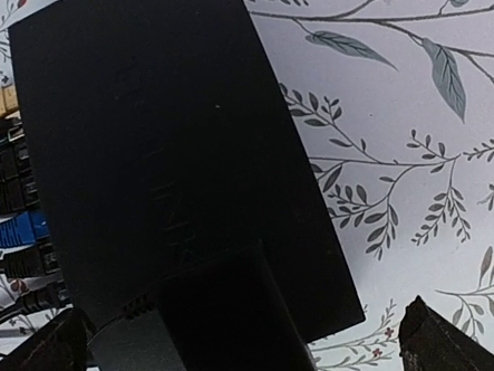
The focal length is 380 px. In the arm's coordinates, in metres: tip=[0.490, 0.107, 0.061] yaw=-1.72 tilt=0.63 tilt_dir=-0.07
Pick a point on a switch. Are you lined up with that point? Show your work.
Switch: pixel (158, 150)
Going straight down, the gripper lands at: (243, 330)
Error right in the picture: about -0.029 m
Error up in the picture: about 0.054 m
Picture right, in the arm's axes = (cos(yaw), sin(yaw)) = (cos(-1.72), sin(-1.72)) = (-0.149, -0.989)
Picture up, in the arm's axes = (-sin(yaw), cos(yaw)) = (0.989, -0.149)
Move = error right * picture right + error up * picture up = -0.029 * (-0.149, -0.989) + 0.054 * (0.989, -0.149) = (0.058, 0.021) m
New position = tip + move = (0.490, 0.107) + (0.058, 0.021) = (0.548, 0.128) m
Length of the move = sqrt(0.058^2 + 0.021^2) = 0.062 m
Lined up (within 0.02 m)? 0.062 >= 0.02, so no
